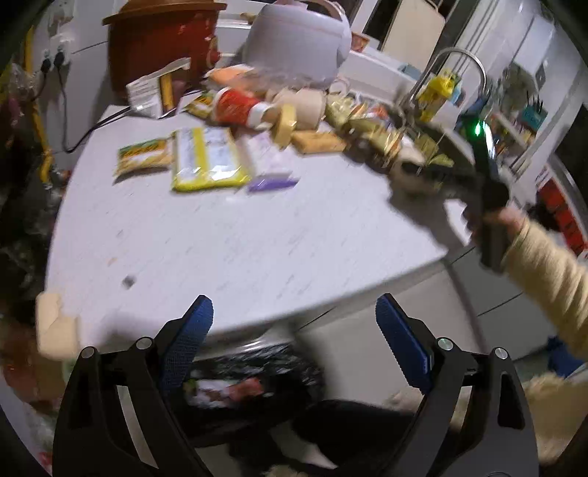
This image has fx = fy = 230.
Prompt: Along the viewing direction, how far away is the point at (356, 332)? Give it in centimetres. Digits only.
Response: 95.2

Prompt: Along the viewing direction, how far away is the point at (442, 172)? Give it in centimetres. Digits only.
Response: 22.7

Prompt: Along the viewing direction, how far away is the point at (135, 363)? Give it in centimetres. Digits only.
Response: 5.5

Prompt: Along the viewing direction, how far away is the point at (468, 330)? Give it in centimetres. Digits only.
Response: 113.8

Prompt: Along the viewing direction, how far away is the point at (301, 254)? Give it in centimetres. Digits only.
Response: 20.2

